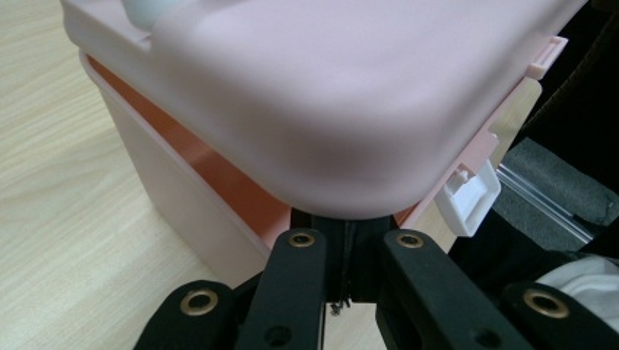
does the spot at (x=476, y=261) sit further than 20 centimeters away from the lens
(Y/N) Y
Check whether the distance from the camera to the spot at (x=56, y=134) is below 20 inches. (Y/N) Y
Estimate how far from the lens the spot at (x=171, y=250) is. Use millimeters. 219 millimeters
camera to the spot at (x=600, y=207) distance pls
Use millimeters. 1324 millimeters
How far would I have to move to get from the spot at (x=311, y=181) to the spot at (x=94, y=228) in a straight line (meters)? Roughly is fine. 0.21 meters
